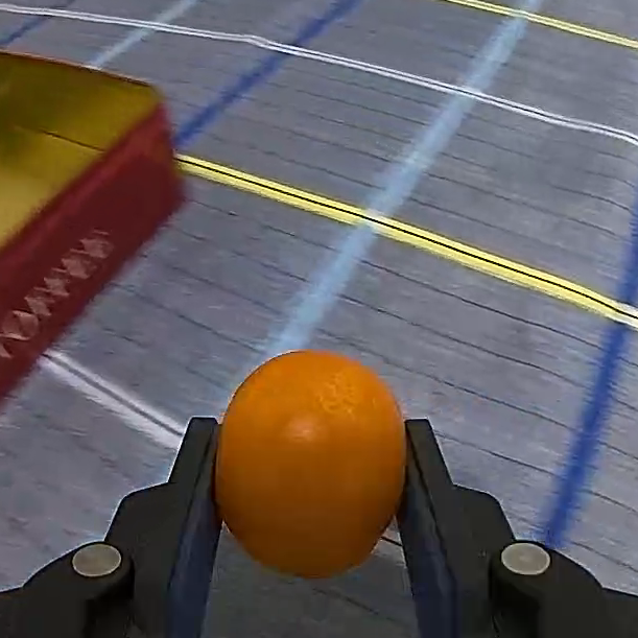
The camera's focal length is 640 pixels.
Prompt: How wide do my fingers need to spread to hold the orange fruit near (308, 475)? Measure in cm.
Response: 3.1 cm

